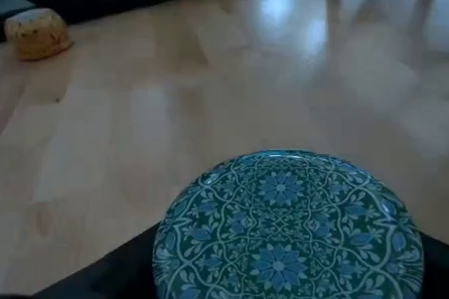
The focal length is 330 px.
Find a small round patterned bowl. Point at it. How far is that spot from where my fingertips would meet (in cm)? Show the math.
Where the fingertips would meet: pixel (279, 231), depth ≈ 10.9 cm
Small round patterned bowl: pixel (288, 254), depth ≈ 7.1 cm
Forward = object depth - fingertip depth = 7.1 - 10.9 = -3.8 cm
Right of the fingertips ≈ -0.2 cm
Down from the fingertips ≈ -0.2 cm
Straight-line distance = √(forward² + right² + down²) = √((-3.8)² + (-0.2)² + (-0.2)²) = 3.8 cm
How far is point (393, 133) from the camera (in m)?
0.189
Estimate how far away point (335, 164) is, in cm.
8.7
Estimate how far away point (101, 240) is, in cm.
16.2
